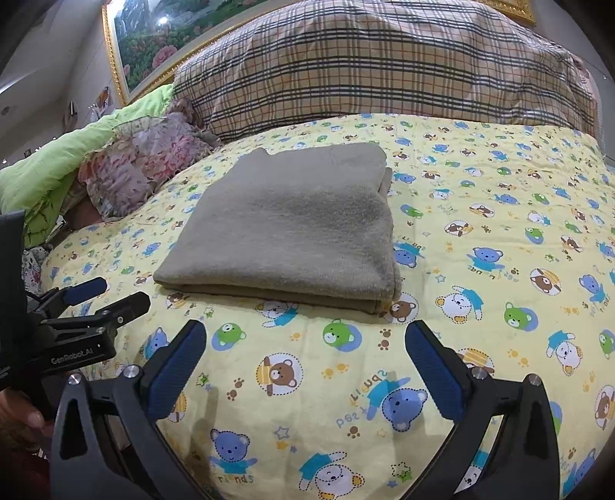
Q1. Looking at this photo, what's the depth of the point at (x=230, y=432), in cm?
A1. 11.1

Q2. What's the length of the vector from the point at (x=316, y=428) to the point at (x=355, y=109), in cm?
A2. 62.0

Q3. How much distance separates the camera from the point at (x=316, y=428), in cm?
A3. 10.9

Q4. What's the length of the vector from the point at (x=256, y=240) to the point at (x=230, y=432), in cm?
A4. 15.3

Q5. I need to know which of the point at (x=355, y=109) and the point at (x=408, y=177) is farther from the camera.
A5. point at (x=355, y=109)

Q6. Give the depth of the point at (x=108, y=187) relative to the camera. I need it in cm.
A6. 47.0

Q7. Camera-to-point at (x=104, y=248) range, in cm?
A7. 37.8

